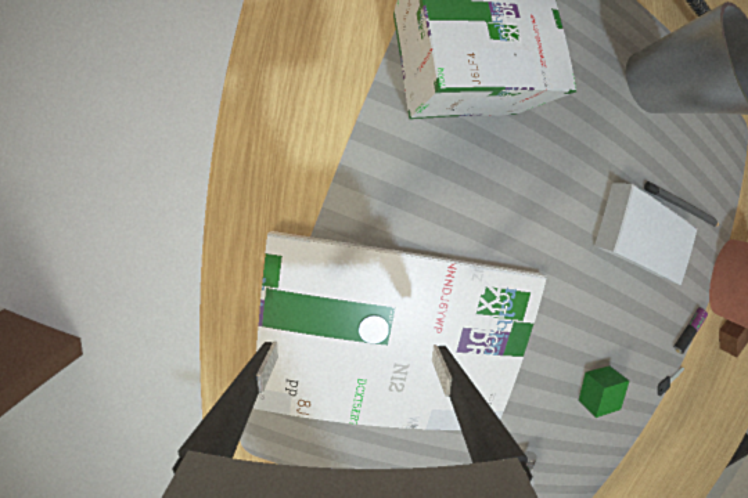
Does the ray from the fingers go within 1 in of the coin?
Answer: yes
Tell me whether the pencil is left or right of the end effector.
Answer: Going by the photo, right.
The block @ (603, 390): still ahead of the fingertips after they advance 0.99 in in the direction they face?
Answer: yes
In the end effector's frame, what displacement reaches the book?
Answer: 1.5 in right, 0.0 in up and 2.0 in forward.
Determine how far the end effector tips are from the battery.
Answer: I estimate 13.3 in.
